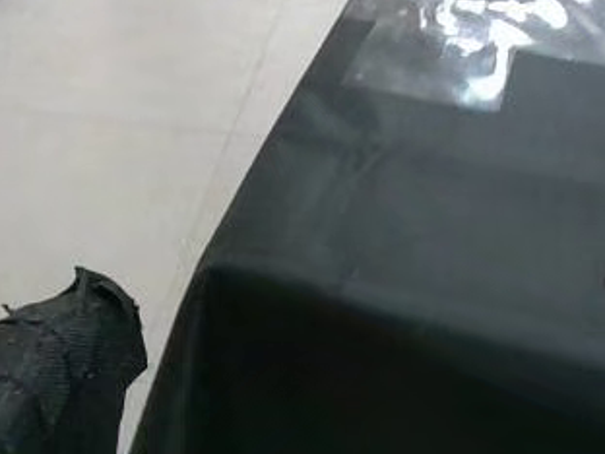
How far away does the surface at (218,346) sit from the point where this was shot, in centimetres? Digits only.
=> 20.5
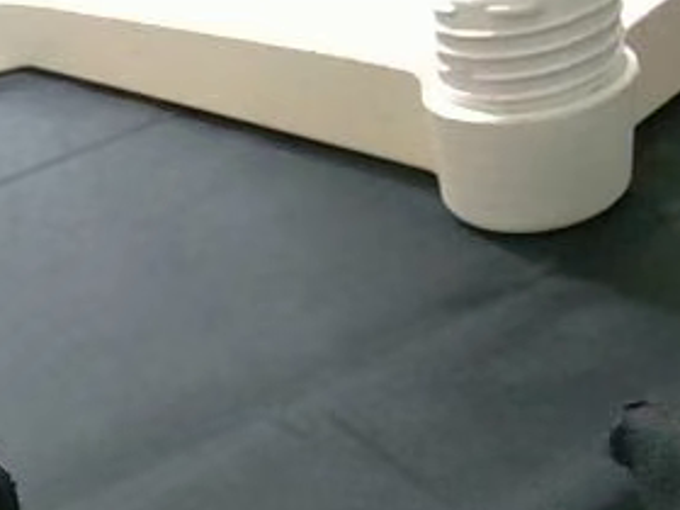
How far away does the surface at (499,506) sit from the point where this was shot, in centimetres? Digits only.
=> 18.3
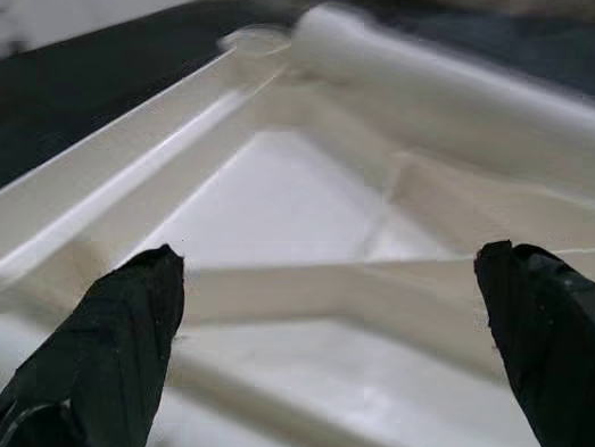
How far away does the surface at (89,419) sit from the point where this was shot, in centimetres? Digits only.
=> 6.2
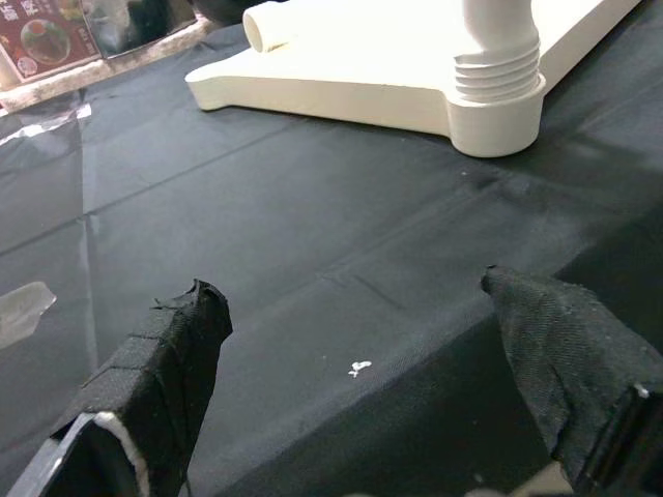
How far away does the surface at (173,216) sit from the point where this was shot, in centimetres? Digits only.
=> 28.9
